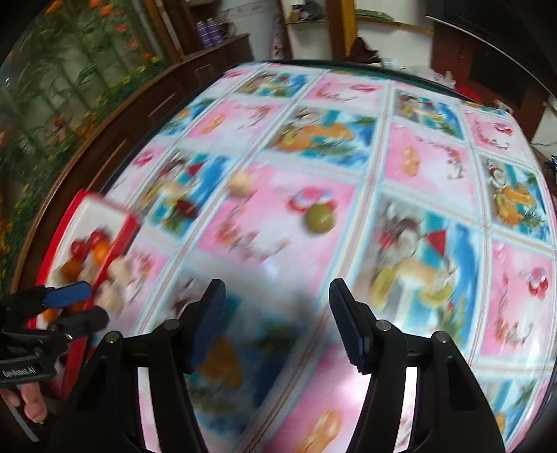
> In relation to the green fruit near 320,219, is the red tomato near 97,235 right or left in the image?
A. right B. left
B.
> With the gripper camera view in mind, would the green fruit near 320,219 be wider than 0.04m?
A. Yes B. No
B.
